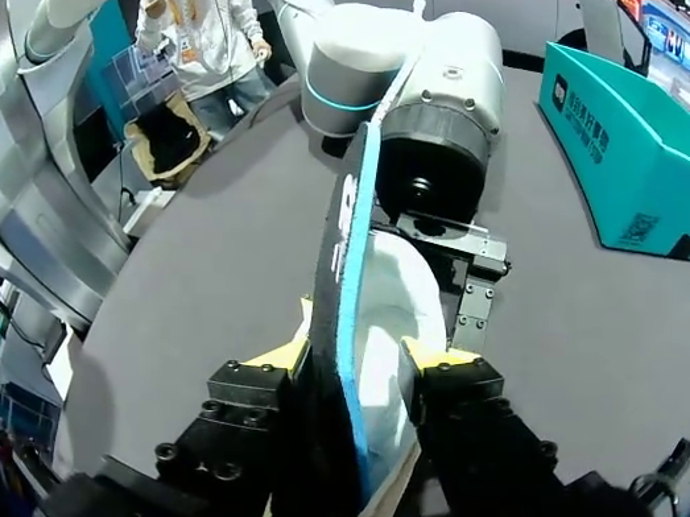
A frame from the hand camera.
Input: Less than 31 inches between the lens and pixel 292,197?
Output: Yep.
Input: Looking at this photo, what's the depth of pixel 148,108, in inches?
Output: 55.9 inches or so.
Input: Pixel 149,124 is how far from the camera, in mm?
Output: I'd estimate 1423 millimetres.
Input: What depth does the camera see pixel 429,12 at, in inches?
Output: Around 58.3 inches.
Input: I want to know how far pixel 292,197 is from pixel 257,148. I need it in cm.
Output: Roughly 16.7 centimetres in a straight line.
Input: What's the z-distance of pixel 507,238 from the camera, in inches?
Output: 9.7 inches, roughly.
